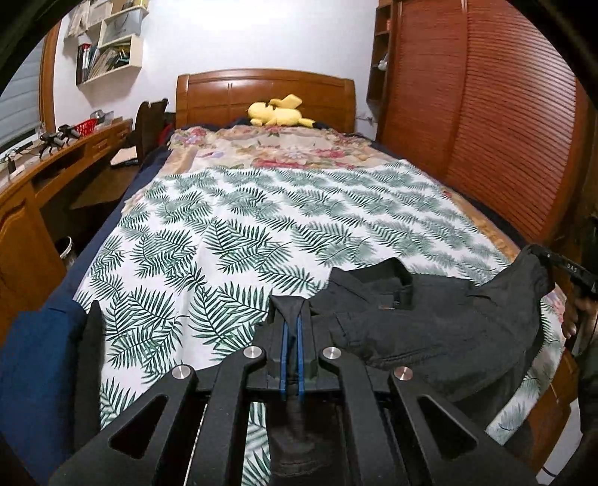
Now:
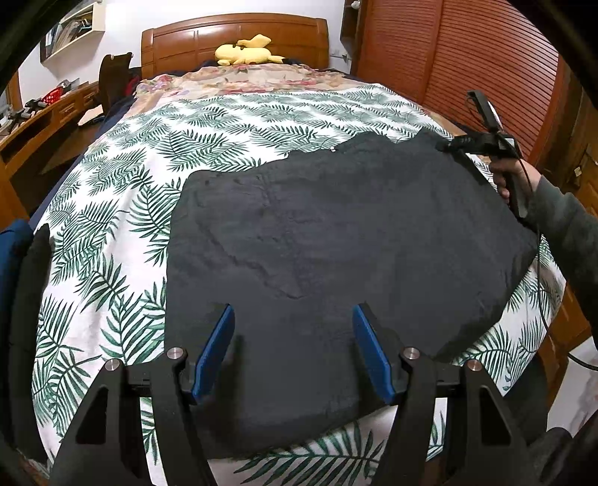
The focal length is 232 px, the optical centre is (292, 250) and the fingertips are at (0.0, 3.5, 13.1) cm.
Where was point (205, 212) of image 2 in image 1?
[268, 331]
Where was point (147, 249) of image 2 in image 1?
[211, 357]
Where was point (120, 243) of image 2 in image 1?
[187, 350]
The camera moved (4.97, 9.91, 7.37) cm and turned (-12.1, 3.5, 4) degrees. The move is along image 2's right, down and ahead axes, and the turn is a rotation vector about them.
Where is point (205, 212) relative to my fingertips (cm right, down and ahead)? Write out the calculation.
In image 1: (268, 331)
Lens distortion: too large to triangulate
Depth ≈ 22.5 cm
Right of the camera ≈ -9.0 cm
Down from the camera ≈ -4.0 cm
From the fingertips = (right, down, depth) - fingertips = (-9.0, -4.0, 22.5) - (0.0, 3.5, 13.1) = (-9.0, -7.5, 9.4) cm
Would closing now pinch that exact spot? no
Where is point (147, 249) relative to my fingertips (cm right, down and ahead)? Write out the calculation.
In image 1: (211, 357)
Lens distortion: too large to triangulate
Depth ≈ 23.8 cm
Right of the camera ≈ -17.5 cm
Down from the camera ≈ -0.1 cm
From the fingertips = (right, down, depth) - fingertips = (-17.5, -0.1, 23.8) - (0.0, 3.5, 13.1) = (-17.5, -3.6, 10.7) cm
Would closing now pinch that exact spot? no
